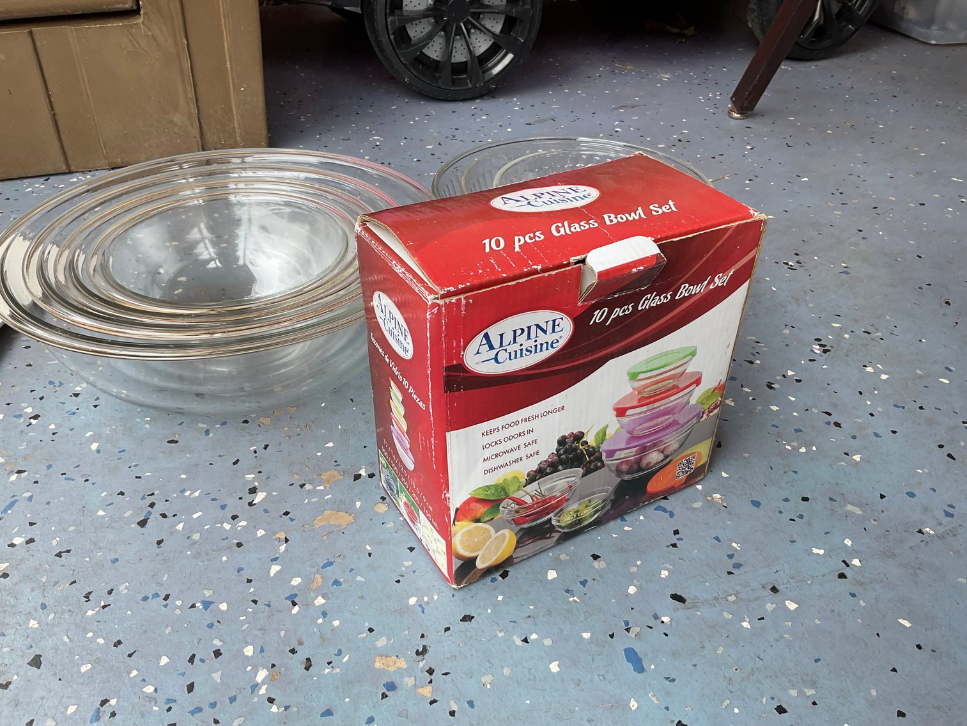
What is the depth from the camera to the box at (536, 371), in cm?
45.5
